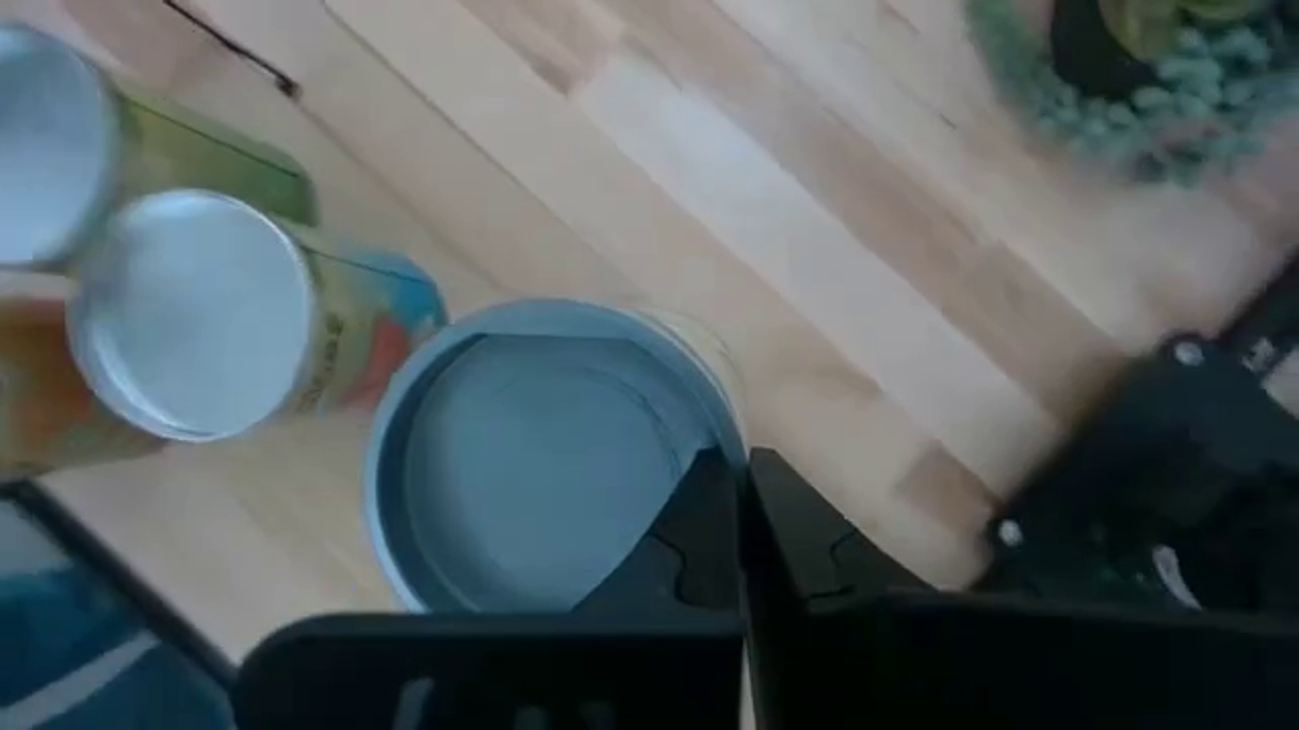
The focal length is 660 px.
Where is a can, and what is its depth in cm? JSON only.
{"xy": [250, 323], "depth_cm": 18.2}
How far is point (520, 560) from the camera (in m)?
0.122
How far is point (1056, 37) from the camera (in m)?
0.273
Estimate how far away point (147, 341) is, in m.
0.186
